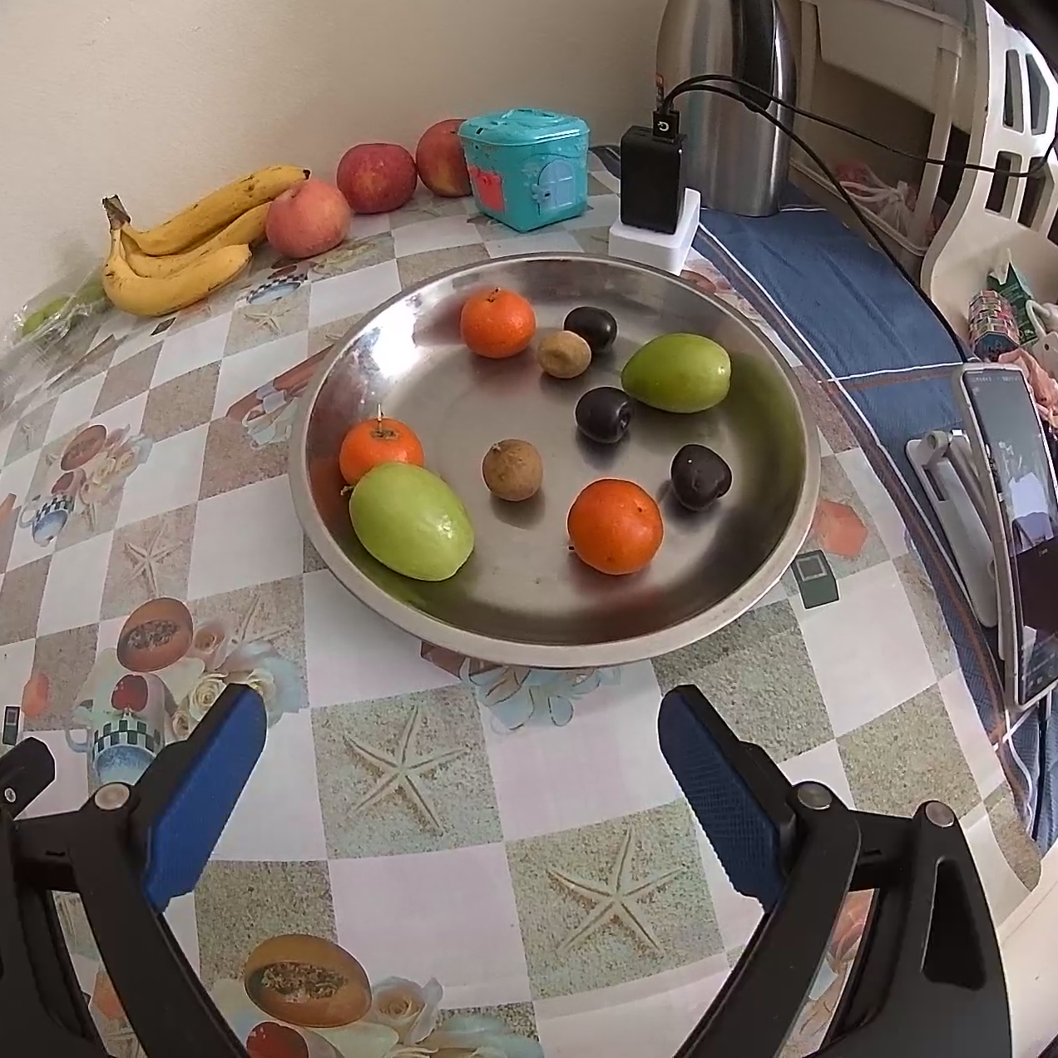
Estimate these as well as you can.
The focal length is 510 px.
From one position equally far from both, which of the small brown fruit located at x=513, y=470 or the round steel tray located at x=523, y=601 would only fit entirely in the frame at a wider zoom? -> the round steel tray
If a lid made to fit the round steel tray located at x=523, y=601 were put over the pale green fruit located at x=412, y=522, would it be too small? -> no
